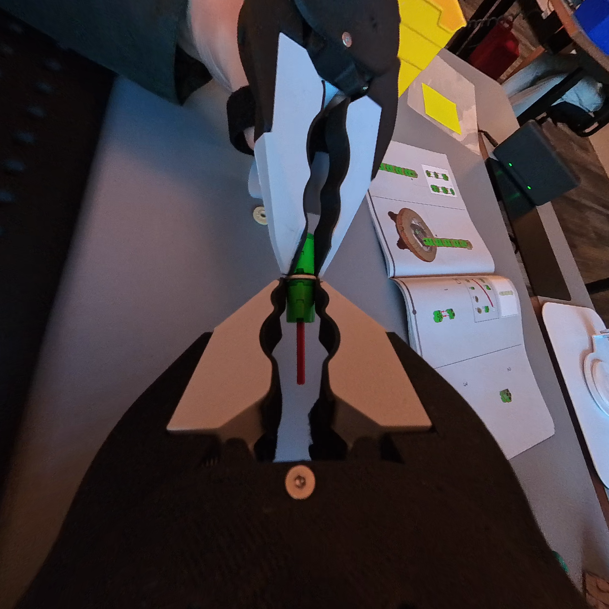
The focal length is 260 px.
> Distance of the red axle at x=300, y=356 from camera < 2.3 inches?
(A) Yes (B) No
(B)
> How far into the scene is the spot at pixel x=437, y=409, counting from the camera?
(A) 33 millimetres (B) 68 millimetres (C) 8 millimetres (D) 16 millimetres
(B)
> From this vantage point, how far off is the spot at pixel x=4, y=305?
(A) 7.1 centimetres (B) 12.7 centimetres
(B)
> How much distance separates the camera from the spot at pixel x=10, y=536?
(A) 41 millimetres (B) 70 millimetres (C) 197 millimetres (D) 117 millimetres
(D)
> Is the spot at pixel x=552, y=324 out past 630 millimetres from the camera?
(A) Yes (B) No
(B)
